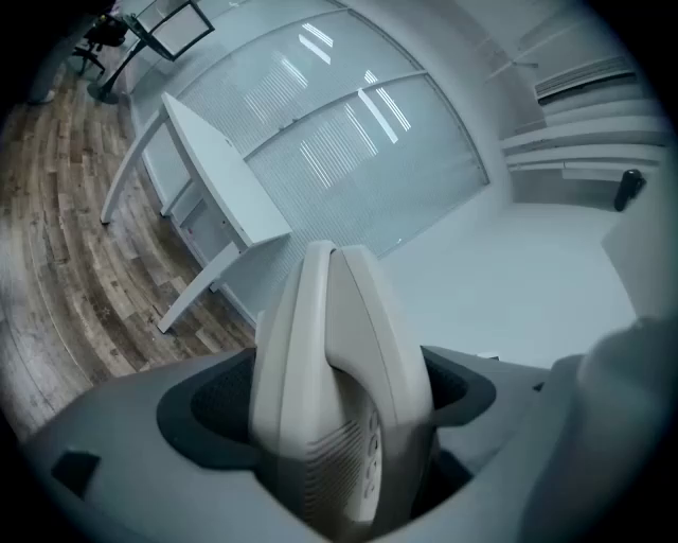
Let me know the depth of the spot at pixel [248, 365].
7.2 cm.
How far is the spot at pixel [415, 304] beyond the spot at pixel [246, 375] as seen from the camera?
110.2 cm.
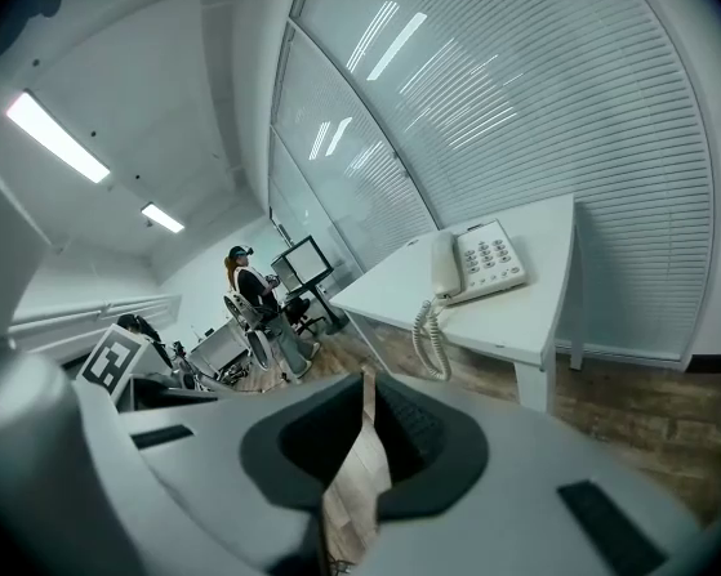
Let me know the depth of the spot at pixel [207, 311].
393.6 cm.
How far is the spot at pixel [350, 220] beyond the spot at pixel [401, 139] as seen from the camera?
82.6 cm.
